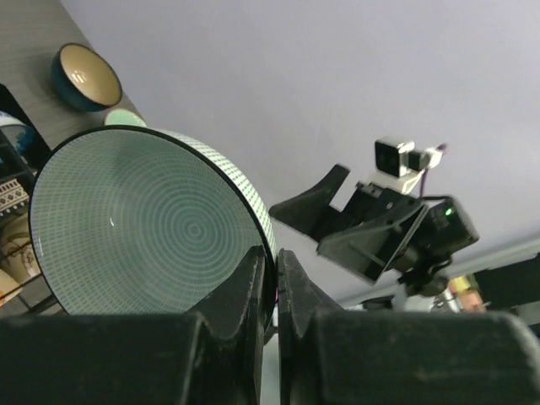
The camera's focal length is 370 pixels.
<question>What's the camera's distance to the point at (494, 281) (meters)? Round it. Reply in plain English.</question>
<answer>The camera is 0.93 m from the point at (494, 281).</answer>
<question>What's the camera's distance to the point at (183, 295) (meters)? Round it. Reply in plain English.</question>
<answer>The camera is 0.19 m from the point at (183, 295).</answer>
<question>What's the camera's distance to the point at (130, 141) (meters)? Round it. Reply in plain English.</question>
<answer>The camera is 0.15 m from the point at (130, 141).</answer>
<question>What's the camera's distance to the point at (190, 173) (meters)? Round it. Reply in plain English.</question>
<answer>The camera is 0.17 m from the point at (190, 173).</answer>
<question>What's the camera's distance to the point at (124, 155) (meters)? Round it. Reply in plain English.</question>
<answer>The camera is 0.16 m from the point at (124, 155).</answer>
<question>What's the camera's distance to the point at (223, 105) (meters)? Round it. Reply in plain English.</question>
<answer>The camera is 0.81 m from the point at (223, 105).</answer>
